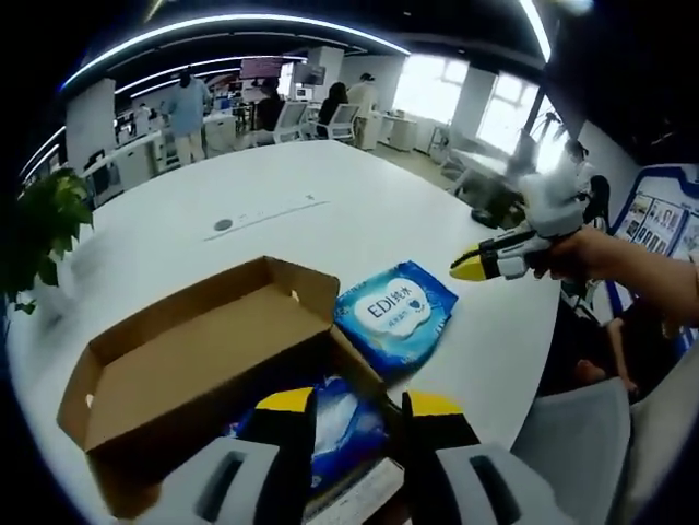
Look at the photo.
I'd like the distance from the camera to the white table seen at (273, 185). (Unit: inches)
about 21.1 inches

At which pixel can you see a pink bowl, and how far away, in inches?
This image doesn't seem to have a pink bowl in it.

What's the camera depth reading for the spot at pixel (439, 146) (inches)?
about 144.3 inches

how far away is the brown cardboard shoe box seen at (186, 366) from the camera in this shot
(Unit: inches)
about 5.8 inches

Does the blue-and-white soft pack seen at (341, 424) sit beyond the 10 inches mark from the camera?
no

